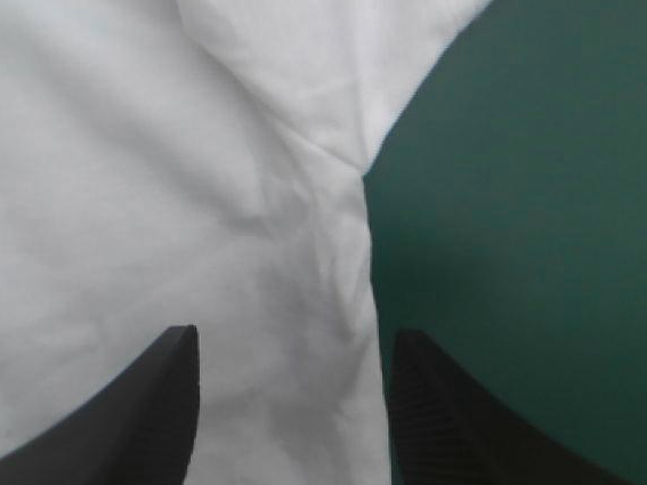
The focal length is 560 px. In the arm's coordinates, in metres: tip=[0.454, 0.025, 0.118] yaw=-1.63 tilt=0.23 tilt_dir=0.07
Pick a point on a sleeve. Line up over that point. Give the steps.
Sleeve: pixel (331, 51)
Where the gripper would land: (296, 326)
Error right in the image ≈ 0.007 m
Error up in the image ≈ 0.072 m
Image right, in the arm's axes = (cos(yaw), sin(yaw)) = (cos(-1.63), sin(-1.63)) = (-0.059, -0.998)
Image up, in the arm's axes = (-sin(yaw), cos(yaw)) = (0.998, -0.059)
Move = error right × image right + error up × image up = 0.007 × (-0.059, -0.998) + 0.072 × (0.998, -0.059) = (0.071, -0.011) m
Target = tip + move = (0.454, 0.025) + (0.071, -0.011) = (0.525, 0.014) m
Distance to move = √(0.071² + (-0.011)²) = 0.072 m
Lined up before the move (within 0.02 m)? 0.072 ≥ 0.02, so no
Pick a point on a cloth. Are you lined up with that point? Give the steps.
Cloth: pixel (151, 143)
Where the gripper would land: (296, 326)
Error right in the image ≈ -0.038 m
Error up in the image ≈ 0.048 m
Image right, in the arm's axes = (cos(yaw), sin(yaw)) = (cos(-1.63), sin(-1.63)) = (-0.059, -0.998)
Image up, in the arm's axes = (-sin(yaw), cos(yaw)) = (0.998, -0.059)
Move = error right × image right + error up × image up = -0.038 × (-0.059, -0.998) + 0.048 × (0.998, -0.059) = (0.050, 0.035) m
Target = tip + move = (0.454, 0.025) + (0.050, 0.035) = (0.504, 0.060) m
Distance to move = √(0.050² + 0.035²) = 0.061 m
Lined up (within 0.02 m)? 0.061 ≥ 0.02, so no
